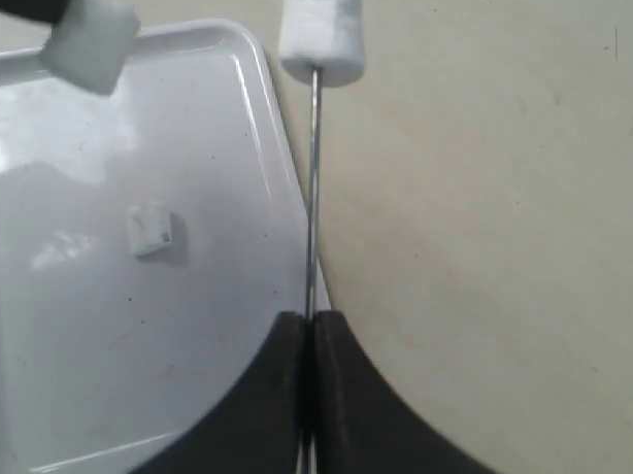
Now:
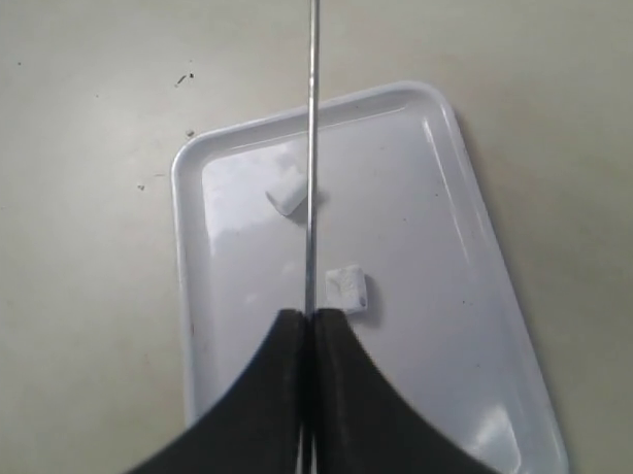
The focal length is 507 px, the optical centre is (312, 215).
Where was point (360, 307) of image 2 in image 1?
[163, 242]
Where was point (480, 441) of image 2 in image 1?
hidden
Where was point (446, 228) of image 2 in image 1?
[253, 167]
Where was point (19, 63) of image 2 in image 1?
out of view
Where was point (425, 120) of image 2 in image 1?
[236, 59]
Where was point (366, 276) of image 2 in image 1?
[171, 213]
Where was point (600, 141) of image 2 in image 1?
[393, 93]
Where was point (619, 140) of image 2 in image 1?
[408, 93]
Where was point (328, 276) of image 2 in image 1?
[130, 213]
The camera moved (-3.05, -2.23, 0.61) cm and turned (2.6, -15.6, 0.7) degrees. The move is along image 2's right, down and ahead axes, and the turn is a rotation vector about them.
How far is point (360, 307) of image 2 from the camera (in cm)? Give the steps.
Match in image 1: (163, 242)
Lens distortion: small
Corrected for the turn = (163, 242) rotated by (-2.6, 15.6, -0.7) degrees = (305, 265)
Disparity in x = 305 − 360 = -55 px
Pixels from centre = 305 − 312 = -7 px
Depth = (focal length × move right − pixels from centre × move ahead) / disparity = (507 × (-3.05) − (-7) × 0.61) / (-55) = (-1546.35 − (-4.27)) / (-55) = -1542.08 / (-55) = 28.0 cm
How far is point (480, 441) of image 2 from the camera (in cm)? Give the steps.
Match in image 1: hidden, so can't triangulate
Estimated depth ≈ 26.0 cm
